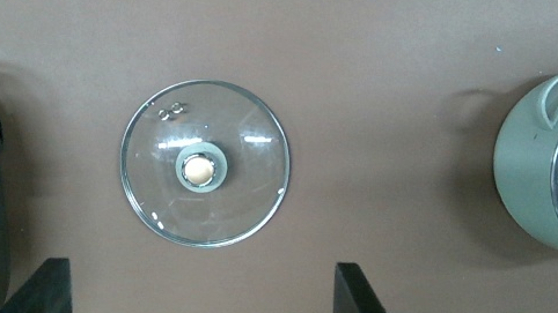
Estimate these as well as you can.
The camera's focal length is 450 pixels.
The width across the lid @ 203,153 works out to 0.24 m.
